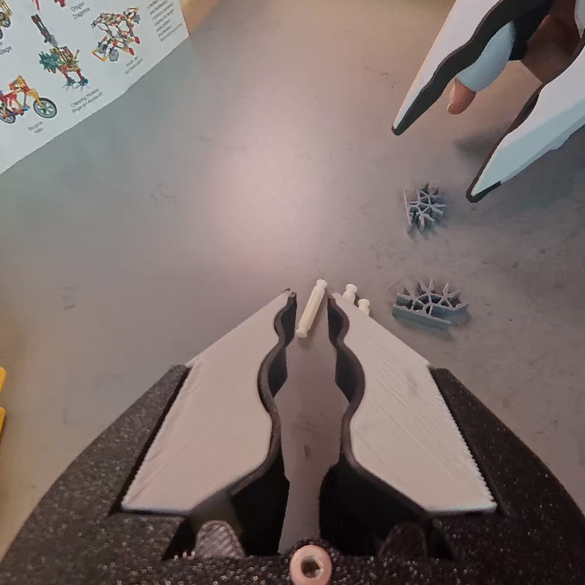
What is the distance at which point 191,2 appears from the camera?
361 millimetres

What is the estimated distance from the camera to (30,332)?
0.675ft

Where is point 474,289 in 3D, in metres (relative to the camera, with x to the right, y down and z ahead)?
(0.096, 0.000, 0.187)

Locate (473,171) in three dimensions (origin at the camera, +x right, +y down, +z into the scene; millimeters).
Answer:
(115, -73, 233)

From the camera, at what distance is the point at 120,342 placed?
0.641 ft

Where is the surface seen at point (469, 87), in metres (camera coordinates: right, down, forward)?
(0.108, -0.121, 0.230)

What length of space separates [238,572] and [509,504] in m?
0.047

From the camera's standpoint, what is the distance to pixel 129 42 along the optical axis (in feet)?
1.045

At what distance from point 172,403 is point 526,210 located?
8.66 inches

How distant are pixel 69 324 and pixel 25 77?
0.585 ft

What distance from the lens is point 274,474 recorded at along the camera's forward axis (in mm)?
68

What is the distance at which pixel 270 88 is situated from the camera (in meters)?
0.308

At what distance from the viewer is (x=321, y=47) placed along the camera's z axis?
0.332 meters

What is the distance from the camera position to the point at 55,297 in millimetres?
217

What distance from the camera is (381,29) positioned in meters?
0.338

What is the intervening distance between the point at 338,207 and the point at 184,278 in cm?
10.1
